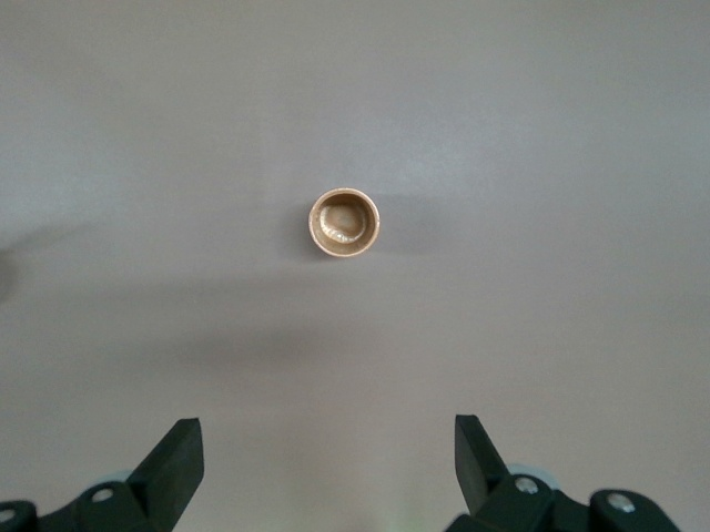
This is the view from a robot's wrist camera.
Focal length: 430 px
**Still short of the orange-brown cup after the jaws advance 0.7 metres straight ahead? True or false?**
false

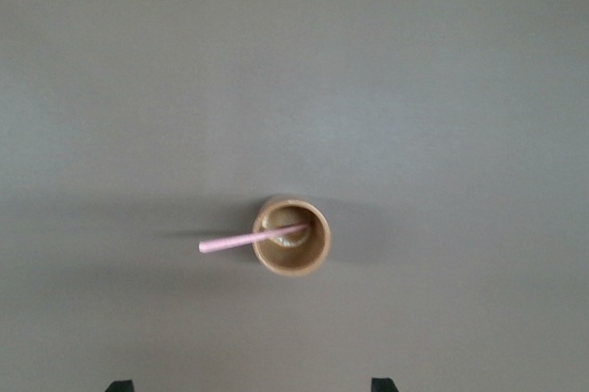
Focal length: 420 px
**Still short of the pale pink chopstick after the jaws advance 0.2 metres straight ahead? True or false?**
true

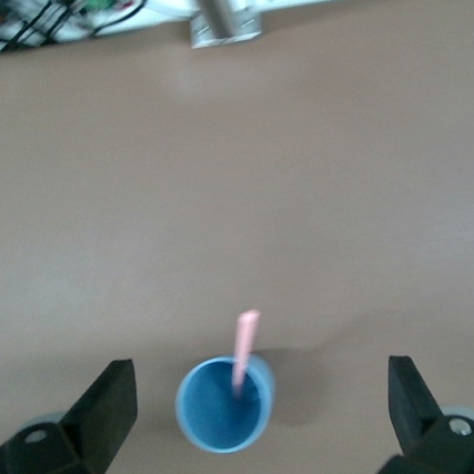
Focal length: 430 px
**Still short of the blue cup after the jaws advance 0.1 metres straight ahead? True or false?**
true

